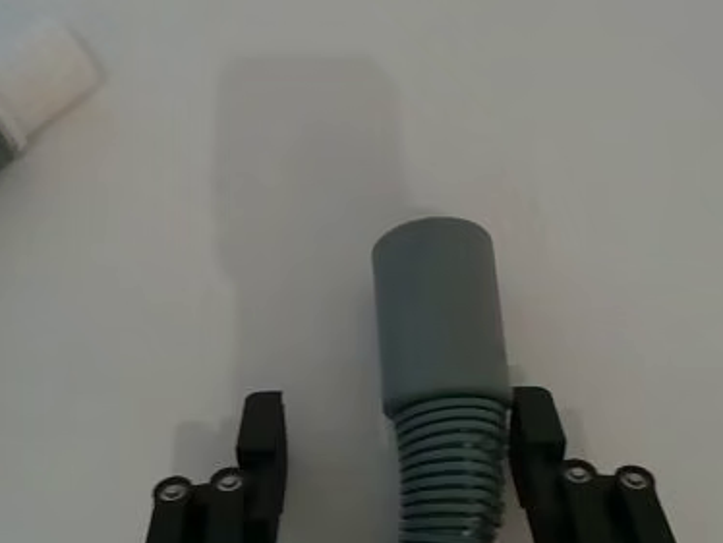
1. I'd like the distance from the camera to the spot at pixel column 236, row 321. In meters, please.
approx. 0.180 m
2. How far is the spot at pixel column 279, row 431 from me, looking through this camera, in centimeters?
approx. 16.1 cm
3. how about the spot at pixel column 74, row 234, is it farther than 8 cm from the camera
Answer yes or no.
yes
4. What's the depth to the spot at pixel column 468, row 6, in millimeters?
approx. 215 mm
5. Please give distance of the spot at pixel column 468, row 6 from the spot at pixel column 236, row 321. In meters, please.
approx. 0.109 m
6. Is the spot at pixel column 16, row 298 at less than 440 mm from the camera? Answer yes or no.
yes
